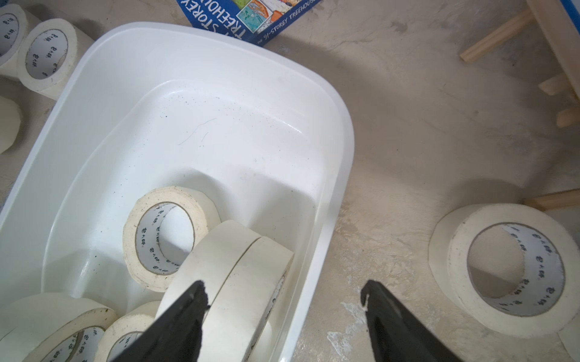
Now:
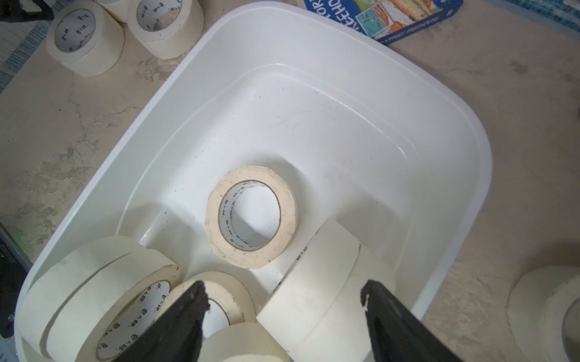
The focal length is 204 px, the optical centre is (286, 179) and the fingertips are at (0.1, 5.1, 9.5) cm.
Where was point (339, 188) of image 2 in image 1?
[256, 187]
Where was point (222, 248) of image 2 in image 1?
[144, 278]
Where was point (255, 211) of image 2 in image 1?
[180, 231]
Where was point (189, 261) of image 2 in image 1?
[127, 298]
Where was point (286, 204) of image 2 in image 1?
[197, 218]
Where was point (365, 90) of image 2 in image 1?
[253, 86]
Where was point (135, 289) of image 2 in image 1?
[43, 346]
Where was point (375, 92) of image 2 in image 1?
[260, 85]
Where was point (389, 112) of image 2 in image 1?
[279, 103]
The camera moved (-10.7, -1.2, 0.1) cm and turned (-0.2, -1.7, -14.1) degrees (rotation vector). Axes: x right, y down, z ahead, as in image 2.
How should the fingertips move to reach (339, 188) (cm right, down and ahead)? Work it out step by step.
Same point in image 1: (256, 187)
Lens distortion: small
With the camera's turn undone = (256, 187) rotated by (0.2, 1.7, 14.1) degrees = (261, 179)
Disparity in x = 261 − 339 = -78 px
Pixels from centre = 261 − 286 = -25 px
Depth = (focal length × move right − pixels from centre × move ahead) ÷ disparity = (204 × (-10.7) − (-25) × 0.1) ÷ (-78) = (-2182.8 − (-2.5)) ÷ (-78) = -2180.3 ÷ (-78) = 28.0 cm
Right of the camera = (x − centre x) × depth ÷ focal length = (339 − 286) × 28.0 ÷ 204 = 7.3 cm
Down from the camera = (y − centre y) × depth ÷ focal length = (188 − 179) × 28.0 ÷ 204 = 1.2 cm
From the fingertips = (right, down, depth) − fingertips = (7.3, 1.2, 28.0) − (0.1, 5.1, 9.5) = (7.2, -3.9, 18.5) cm
Between the fingers? no
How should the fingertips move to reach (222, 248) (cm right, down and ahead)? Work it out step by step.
Same point in image 1: (144, 278)
Lens distortion: small
With the camera's turn undone = (144, 278) rotated by (0.2, 1.7, 14.1) degrees = (134, 239)
Disparity in x = 134 − 222 = -88 px
Pixels from centre = 134 − 286 = -152 px
Depth = (focal length × move right − pixels from centre × move ahead) ÷ disparity = (204 × (-10.7) − (-152) × 0.1) ÷ (-88) = (-2182.8 − (-15.2)) ÷ (-88) = -2167.6 ÷ (-88) = 24.6 cm
Right of the camera ≈ -7.7 cm
Down from the camera ≈ 7.8 cm
From the fingertips = (right, down, depth) − fingertips = (-7.7, 7.8, 24.6) − (0.1, 5.1, 9.5) = (-7.8, 2.7, 15.1) cm
Between the fingers? no
